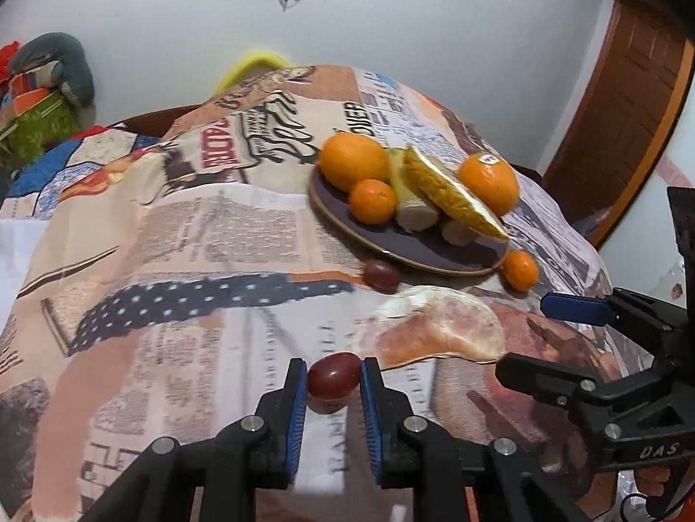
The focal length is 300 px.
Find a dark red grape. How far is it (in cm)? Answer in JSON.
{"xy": [334, 380], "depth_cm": 11.7}
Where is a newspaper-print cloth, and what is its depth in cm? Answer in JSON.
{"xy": [181, 252], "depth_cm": 17.8}
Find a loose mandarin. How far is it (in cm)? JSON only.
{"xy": [519, 269], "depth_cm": 20.2}
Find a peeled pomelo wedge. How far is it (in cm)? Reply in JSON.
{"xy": [436, 331], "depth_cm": 16.6}
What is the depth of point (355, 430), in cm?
13.1
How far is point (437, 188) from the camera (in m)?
0.200
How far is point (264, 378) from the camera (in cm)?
13.9
